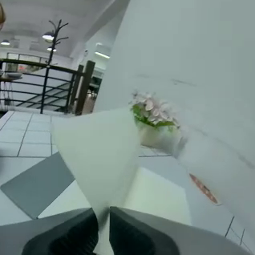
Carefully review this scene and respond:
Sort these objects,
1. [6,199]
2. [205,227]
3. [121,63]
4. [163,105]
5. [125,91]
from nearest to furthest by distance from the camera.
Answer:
1. [6,199]
2. [205,227]
3. [163,105]
4. [125,91]
5. [121,63]

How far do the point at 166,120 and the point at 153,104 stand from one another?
67 millimetres

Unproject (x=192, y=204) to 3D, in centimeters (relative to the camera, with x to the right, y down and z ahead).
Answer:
(16.4, 17.6, 24.6)

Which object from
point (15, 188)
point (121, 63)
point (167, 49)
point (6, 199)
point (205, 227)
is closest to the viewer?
point (6, 199)

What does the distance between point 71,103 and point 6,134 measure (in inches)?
107.22

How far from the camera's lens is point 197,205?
25.0 centimetres

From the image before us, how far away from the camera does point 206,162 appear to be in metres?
0.38

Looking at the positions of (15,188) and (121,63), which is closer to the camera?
(15,188)

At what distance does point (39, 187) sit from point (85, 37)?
4.54m

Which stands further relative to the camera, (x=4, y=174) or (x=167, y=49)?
(x=167, y=49)

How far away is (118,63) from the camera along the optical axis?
42.74 inches

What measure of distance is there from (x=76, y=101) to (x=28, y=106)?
1058 mm

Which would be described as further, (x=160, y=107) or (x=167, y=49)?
(x=167, y=49)

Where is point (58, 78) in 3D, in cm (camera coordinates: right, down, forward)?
(-130.4, -99.9, 207.6)

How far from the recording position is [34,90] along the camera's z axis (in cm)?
189.2

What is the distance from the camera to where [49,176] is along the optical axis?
0.16 m

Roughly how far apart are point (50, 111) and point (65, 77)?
2.568 feet

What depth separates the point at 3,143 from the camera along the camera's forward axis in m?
0.18

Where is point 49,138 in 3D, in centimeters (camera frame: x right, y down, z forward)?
(-20.0, 2.3, 26.9)

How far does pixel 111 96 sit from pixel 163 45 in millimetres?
587

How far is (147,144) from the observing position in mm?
465

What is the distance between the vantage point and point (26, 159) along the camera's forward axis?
0.17m

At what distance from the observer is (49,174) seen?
16.8cm
